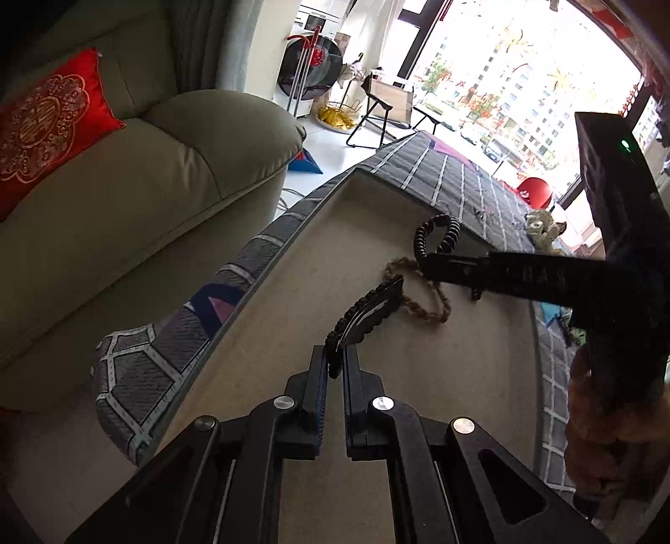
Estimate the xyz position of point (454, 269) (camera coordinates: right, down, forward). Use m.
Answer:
(0.071, -0.010, 0.146)

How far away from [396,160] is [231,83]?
654mm

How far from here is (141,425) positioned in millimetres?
89

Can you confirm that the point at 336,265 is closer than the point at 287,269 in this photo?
No

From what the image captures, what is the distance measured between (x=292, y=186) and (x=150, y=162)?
87.5 centimetres

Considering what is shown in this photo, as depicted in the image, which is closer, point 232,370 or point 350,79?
point 232,370

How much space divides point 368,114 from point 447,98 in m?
0.95

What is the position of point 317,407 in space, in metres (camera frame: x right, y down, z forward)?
(-0.006, 0.037, 0.073)

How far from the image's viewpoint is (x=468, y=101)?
4.989 ft

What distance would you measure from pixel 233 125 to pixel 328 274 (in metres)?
0.41

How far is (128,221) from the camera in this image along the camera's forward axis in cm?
28.0

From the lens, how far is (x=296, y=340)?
0.14 metres

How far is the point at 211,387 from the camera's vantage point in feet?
0.35

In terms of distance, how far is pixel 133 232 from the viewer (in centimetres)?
29.1

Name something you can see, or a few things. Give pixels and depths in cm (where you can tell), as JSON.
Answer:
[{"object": "beige tray", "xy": [318, 234], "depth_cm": 18.4}, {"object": "black toothed hair clip", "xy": [369, 312], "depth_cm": 14.8}, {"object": "braided tan bracelet", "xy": [420, 311]}]

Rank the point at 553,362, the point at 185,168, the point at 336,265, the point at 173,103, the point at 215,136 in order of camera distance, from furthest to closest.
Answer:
the point at 173,103, the point at 215,136, the point at 185,168, the point at 553,362, the point at 336,265

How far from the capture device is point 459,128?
1707mm

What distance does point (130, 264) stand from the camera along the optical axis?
0.31 m
